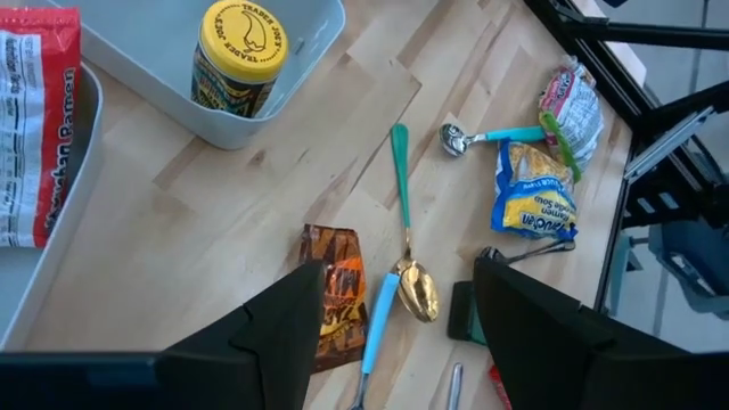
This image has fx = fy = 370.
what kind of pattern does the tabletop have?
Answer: wood grain in planks
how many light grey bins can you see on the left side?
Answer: two
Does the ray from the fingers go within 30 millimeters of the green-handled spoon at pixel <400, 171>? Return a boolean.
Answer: false
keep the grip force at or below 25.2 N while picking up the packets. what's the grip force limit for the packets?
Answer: 25.2 N
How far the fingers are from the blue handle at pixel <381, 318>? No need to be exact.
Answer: approximately 229 millimeters
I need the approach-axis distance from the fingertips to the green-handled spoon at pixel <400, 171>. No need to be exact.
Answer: approximately 274 millimeters
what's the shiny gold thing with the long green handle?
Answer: a spoon
